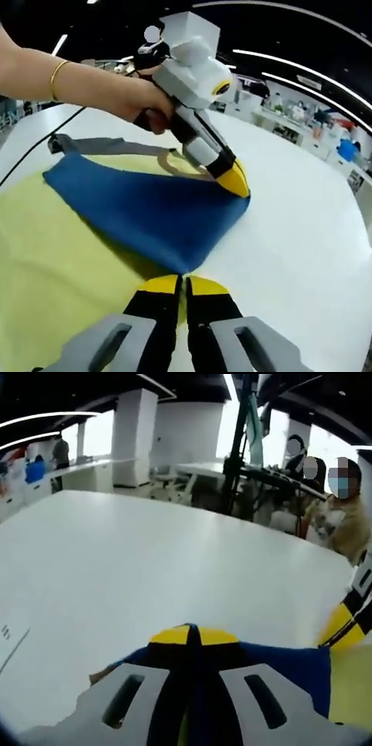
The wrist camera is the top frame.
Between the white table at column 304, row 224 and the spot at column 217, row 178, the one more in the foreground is the spot at column 217, row 178.
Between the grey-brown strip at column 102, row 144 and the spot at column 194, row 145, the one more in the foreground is the spot at column 194, row 145.
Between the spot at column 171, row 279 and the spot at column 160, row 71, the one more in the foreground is the spot at column 171, row 279.
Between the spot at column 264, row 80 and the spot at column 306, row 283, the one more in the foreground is the spot at column 306, row 283.
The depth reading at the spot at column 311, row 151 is 161 cm.
